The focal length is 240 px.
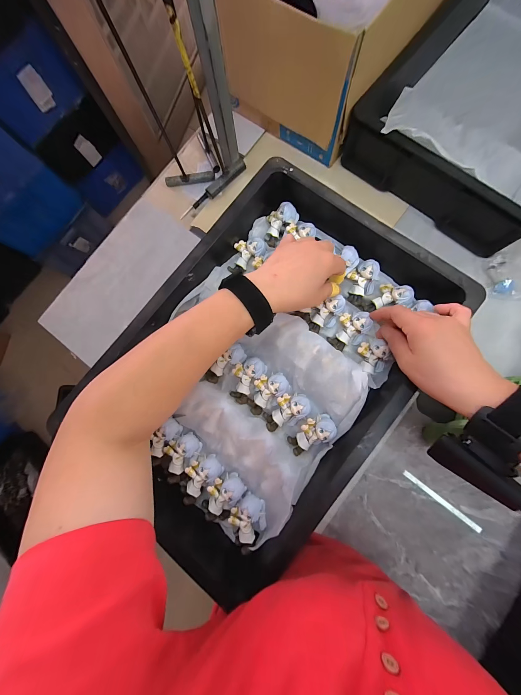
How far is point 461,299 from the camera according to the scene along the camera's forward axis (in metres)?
0.29

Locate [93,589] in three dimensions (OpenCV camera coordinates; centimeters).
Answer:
(-10.0, 14.5, 14.6)

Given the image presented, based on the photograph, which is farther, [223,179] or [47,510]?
[223,179]

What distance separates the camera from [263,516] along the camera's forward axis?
31.6 cm

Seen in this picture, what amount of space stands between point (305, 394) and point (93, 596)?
0.26 metres

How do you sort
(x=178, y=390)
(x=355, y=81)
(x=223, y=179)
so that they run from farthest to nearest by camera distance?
(x=223, y=179) > (x=355, y=81) > (x=178, y=390)

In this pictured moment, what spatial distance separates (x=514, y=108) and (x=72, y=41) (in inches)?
54.06

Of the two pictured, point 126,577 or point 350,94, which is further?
point 350,94

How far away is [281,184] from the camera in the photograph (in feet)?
1.08

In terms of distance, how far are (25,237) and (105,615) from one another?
1.98m

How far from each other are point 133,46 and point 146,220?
1.10 meters

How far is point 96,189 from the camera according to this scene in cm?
146.6

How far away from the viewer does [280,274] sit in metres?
0.24

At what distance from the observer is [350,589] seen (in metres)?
0.23

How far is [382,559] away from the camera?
0.47m

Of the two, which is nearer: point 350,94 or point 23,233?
point 350,94

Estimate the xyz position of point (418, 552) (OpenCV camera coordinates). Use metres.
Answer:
(0.304, 0.392, 0.469)

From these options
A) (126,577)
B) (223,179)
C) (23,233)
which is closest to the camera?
(126,577)

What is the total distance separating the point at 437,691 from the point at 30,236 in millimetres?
2130

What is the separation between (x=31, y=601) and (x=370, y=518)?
52.9cm

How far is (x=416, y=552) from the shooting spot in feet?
1.54

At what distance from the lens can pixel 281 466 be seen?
0.987 feet

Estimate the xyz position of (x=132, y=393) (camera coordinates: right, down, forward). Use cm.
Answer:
(-10.8, 3.9, 20.6)
